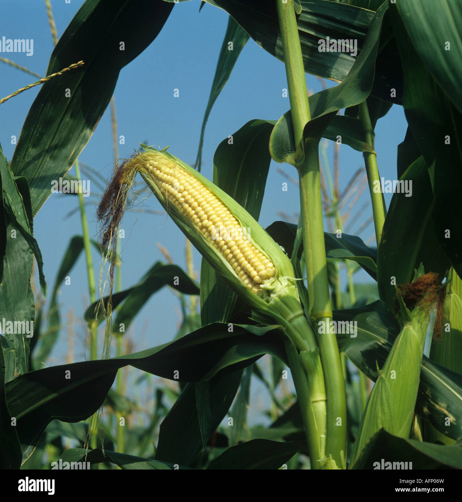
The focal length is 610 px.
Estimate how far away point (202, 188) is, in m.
1.089
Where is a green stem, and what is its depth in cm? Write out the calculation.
Pixel: (92, 297)
Edges: (76, 160), (96, 445)
Apparent size = √((96 − 76)² + (445 − 160)²) = 286 px
Actual size ≈ 75.0 cm
Distance = focal length × actual size / apparent size = 610 × 75.0 / 286 = 160.0 cm
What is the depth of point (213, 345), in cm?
109.3
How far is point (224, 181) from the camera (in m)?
1.221
